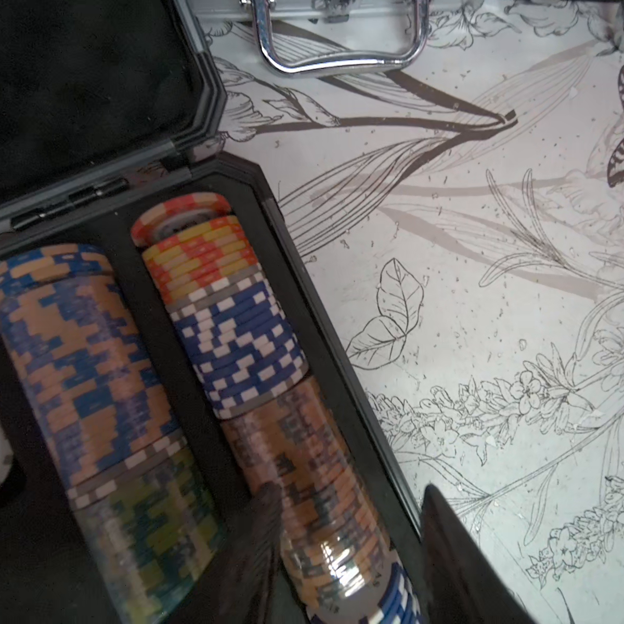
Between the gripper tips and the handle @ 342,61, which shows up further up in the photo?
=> The handle @ 342,61.
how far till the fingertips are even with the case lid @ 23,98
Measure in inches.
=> Around 3.5 in.
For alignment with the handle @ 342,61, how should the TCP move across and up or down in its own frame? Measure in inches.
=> Left by 0.2 in and up by 4.6 in.
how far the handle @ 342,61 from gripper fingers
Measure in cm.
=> Around 22.3 cm.
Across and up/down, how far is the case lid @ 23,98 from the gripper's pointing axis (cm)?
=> Left by 12.5 cm and up by 9.4 cm.
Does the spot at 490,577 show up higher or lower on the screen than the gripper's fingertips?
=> Lower.
